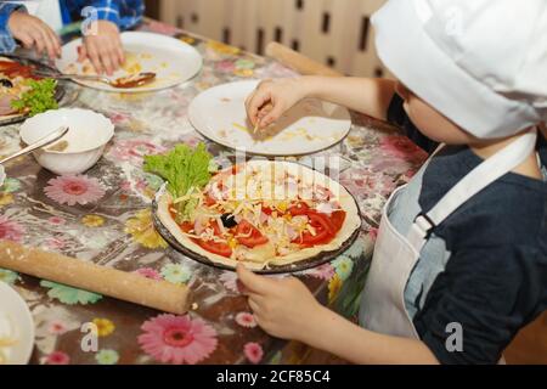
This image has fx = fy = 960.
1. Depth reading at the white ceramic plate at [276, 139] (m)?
1.44
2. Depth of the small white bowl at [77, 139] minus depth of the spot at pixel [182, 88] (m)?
-0.20
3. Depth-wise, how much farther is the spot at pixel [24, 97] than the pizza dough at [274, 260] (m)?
0.22
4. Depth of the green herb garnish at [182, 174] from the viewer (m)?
1.26
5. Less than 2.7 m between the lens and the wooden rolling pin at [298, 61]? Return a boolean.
True
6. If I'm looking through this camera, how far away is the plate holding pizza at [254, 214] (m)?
1.25
